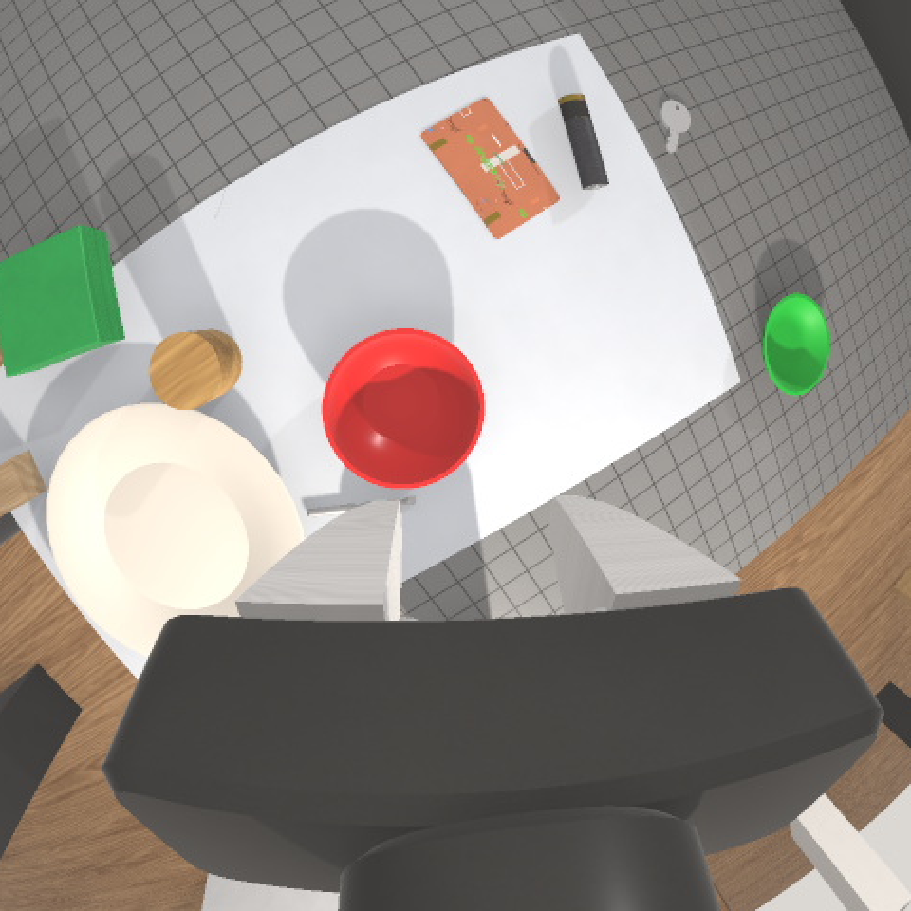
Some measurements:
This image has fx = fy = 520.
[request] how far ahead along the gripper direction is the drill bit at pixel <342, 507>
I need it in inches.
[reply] 6 in.
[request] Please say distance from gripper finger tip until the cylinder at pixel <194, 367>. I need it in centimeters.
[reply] 19 cm in a straight line.
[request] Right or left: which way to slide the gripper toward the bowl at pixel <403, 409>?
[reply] That's left.
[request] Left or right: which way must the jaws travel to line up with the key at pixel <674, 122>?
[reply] Right, as far as I can tell.
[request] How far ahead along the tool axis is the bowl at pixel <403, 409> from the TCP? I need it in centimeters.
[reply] 18 cm more.
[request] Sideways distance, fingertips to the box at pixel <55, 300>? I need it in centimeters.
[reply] 24 cm left, approximately.
